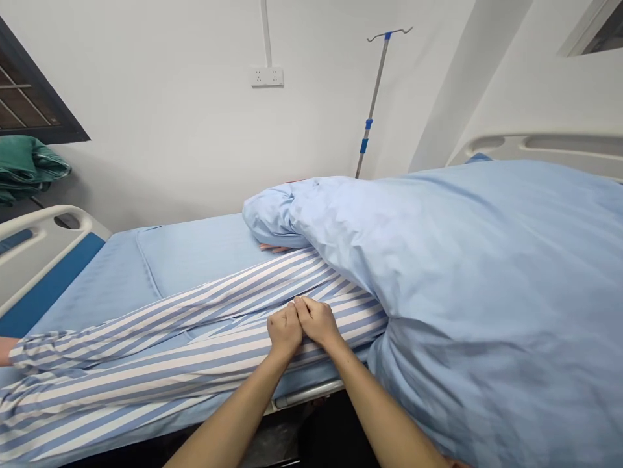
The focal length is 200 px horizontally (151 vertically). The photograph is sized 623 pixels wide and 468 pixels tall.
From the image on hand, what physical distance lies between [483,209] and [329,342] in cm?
38.6

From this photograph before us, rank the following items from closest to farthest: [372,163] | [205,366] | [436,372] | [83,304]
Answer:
[436,372], [205,366], [83,304], [372,163]

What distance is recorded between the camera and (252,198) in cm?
71.3

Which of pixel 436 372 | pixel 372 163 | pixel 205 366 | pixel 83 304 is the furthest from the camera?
pixel 372 163

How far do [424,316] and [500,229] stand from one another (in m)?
0.202

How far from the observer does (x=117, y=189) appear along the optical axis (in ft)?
3.682

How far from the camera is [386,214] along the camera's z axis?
39.8 centimetres

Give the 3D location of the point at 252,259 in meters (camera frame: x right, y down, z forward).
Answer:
(-0.231, 0.128, 0.756)

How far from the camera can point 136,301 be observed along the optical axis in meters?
0.544

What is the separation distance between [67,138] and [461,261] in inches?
66.77

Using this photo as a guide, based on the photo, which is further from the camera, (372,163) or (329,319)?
(372,163)

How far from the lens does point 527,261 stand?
0.290 metres

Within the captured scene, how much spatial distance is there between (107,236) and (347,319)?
112.9 centimetres

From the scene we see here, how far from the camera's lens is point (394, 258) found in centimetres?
33.0

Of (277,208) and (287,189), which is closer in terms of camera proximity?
(277,208)

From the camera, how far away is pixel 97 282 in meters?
0.586

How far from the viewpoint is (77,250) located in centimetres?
65.5

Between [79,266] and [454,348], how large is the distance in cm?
110.0

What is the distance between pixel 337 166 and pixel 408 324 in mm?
1389

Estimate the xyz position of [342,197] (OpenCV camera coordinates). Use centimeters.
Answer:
(6.8, -11.0, 47.6)

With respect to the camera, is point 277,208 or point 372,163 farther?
point 372,163

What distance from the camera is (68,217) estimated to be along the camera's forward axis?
41.91 inches

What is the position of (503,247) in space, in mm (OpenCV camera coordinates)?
(250, 23, 306)
